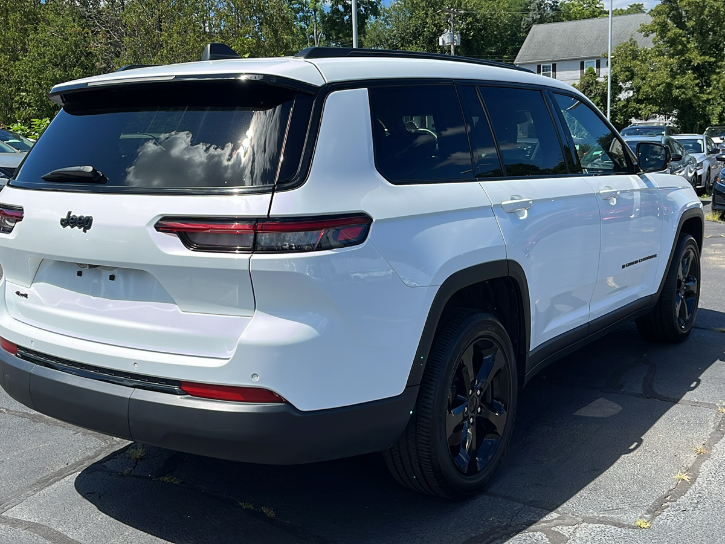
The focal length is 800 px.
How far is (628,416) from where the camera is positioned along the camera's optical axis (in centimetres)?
466

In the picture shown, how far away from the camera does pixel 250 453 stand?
280cm

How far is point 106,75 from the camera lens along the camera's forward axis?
3282 millimetres

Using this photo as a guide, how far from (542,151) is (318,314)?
2091 millimetres

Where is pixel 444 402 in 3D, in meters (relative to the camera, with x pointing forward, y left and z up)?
(3.26, -0.33, -0.53)

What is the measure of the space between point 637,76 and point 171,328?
155 feet

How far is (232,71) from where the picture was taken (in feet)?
9.64

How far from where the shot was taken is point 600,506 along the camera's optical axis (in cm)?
354

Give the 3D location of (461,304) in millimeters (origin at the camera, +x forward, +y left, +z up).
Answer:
(3619, -439, -144)

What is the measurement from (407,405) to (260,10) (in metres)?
22.7

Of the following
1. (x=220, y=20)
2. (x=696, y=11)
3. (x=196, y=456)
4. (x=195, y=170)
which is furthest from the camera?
(x=696, y=11)

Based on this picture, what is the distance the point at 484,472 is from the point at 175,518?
1.37 m

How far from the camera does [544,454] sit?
410cm

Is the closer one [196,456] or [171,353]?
[171,353]

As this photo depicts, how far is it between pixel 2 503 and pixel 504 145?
287 centimetres

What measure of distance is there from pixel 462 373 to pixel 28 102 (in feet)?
75.7

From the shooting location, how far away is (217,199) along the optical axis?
9.04ft

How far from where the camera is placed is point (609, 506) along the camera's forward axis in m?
3.54

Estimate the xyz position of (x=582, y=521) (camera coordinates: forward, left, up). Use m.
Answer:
(3.40, -0.91, -1.04)

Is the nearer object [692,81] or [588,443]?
[588,443]

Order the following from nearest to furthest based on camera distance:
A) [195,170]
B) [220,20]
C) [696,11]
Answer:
[195,170] → [220,20] → [696,11]

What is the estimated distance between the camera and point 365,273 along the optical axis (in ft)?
9.42

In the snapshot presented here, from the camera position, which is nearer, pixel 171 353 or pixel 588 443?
pixel 171 353
